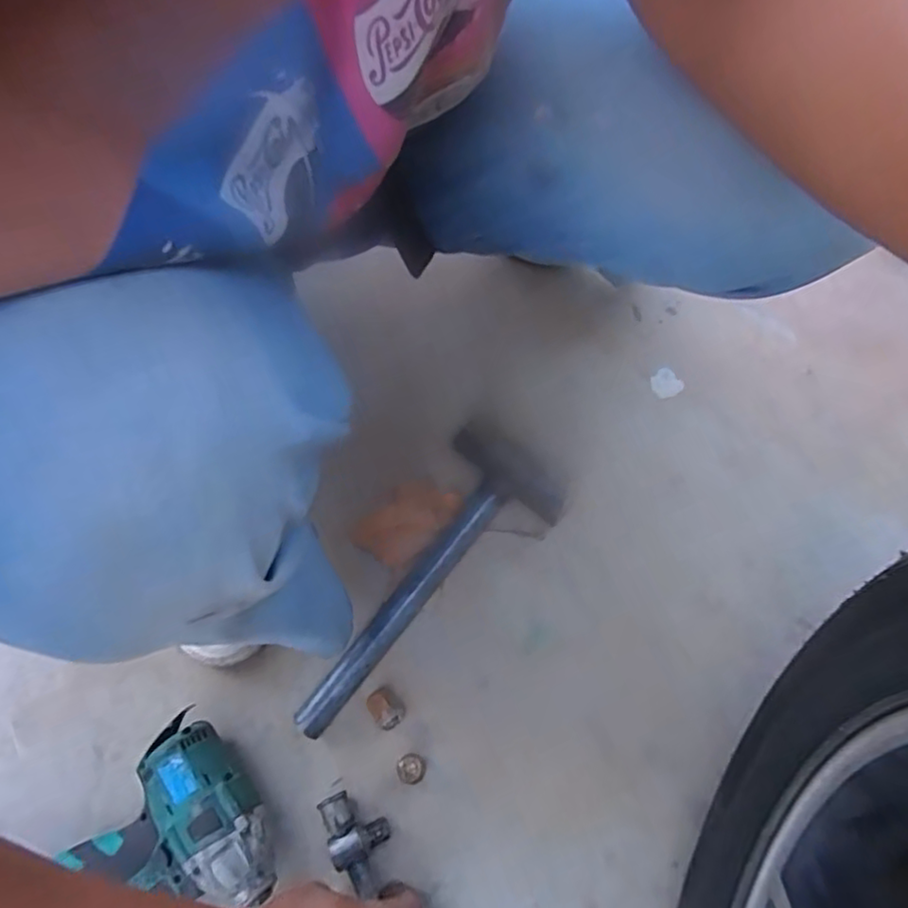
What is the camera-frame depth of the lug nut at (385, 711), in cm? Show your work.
Edge pixels: (373, 691), (396, 726)
Physical size parallel to the image plane ≈ 3.4 cm
Apparent size = √((396 − 373)² + (726 − 691)²) = 42 px
Focal length ≈ 650 px
Distance = focal length × physical size / apparent size = 650 × 3.4 / 42 = 52.6 cm
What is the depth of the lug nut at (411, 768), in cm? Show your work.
Edge pixels: (411, 752), (411, 785)
Physical size parallel to the image plane ≈ 2.5 cm
Apparent size = 785 − 752 = 33 px
Distance = focal length × physical size / apparent size = 650 × 2.5 / 33 = 49.2 cm
